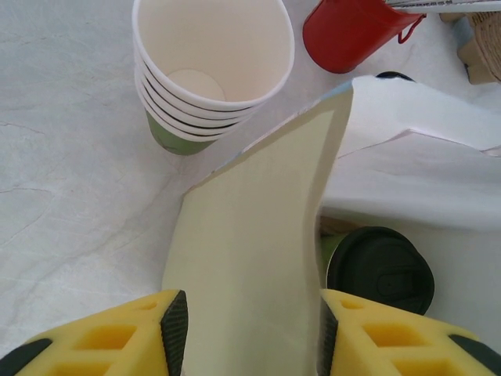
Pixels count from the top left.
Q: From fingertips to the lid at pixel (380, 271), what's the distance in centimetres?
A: 17.2 cm
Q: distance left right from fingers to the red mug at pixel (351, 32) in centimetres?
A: 11.4 cm right
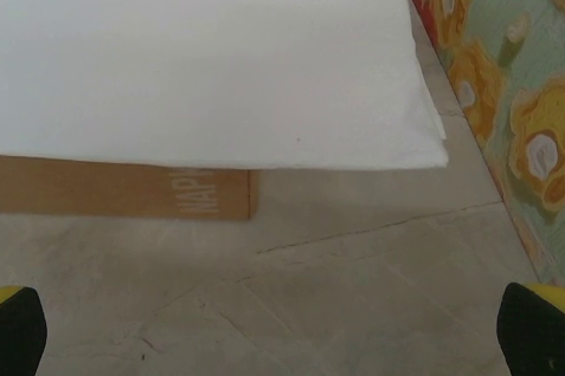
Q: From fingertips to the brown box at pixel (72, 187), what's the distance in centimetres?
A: 7.1 cm
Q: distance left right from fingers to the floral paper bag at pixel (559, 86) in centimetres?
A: 8.2 cm right
